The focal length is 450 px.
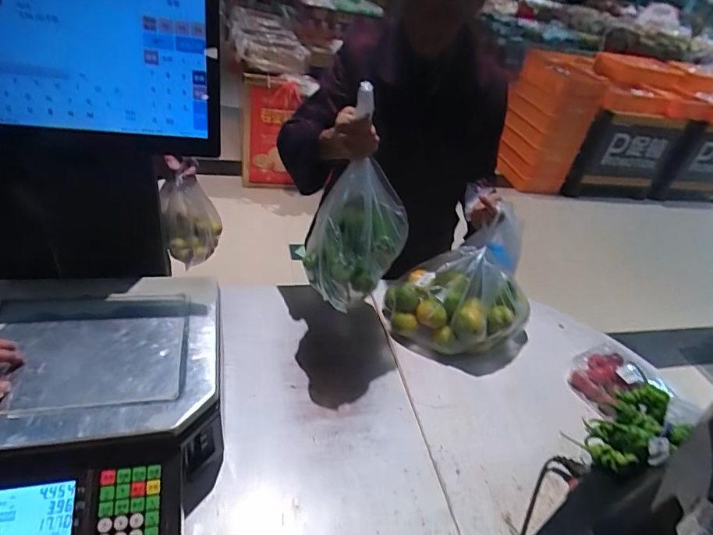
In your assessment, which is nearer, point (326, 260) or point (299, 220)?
point (326, 260)

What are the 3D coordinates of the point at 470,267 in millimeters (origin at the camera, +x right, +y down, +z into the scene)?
(225, -1, 895)

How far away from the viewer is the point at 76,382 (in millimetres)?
587

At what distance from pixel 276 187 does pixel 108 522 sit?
243.6 centimetres

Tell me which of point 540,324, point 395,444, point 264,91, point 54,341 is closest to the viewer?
point 54,341

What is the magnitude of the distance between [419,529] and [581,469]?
11.38 inches

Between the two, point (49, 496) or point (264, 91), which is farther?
point (264, 91)

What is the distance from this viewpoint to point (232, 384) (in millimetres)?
803

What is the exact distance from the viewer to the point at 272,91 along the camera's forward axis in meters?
2.532

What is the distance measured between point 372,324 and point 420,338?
0.110 metres

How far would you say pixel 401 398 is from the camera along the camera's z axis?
822mm

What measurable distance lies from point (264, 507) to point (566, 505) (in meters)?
0.437

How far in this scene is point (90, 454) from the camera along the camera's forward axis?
543 millimetres

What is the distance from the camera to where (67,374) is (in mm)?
597

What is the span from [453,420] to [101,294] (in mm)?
625

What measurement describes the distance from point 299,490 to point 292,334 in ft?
1.003

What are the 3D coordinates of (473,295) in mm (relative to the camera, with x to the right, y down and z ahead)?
(231, 56, 901)

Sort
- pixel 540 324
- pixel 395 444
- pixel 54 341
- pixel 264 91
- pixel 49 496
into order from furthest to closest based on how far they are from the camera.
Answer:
1. pixel 264 91
2. pixel 540 324
3. pixel 395 444
4. pixel 54 341
5. pixel 49 496

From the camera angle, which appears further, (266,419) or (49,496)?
(266,419)

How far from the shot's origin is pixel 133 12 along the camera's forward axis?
56.6 centimetres

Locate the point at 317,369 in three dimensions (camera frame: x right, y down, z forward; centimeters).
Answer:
(-7.4, 19.1, 85.2)

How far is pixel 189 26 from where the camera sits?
558mm

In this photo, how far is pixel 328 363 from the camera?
870 millimetres
